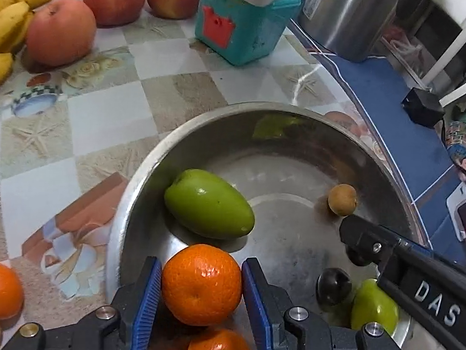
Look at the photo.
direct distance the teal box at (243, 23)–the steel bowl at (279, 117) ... 3.7 in
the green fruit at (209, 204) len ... 2.2 in
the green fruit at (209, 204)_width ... 1.5 in
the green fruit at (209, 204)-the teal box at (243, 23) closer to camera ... the green fruit
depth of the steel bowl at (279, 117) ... 7.3 in
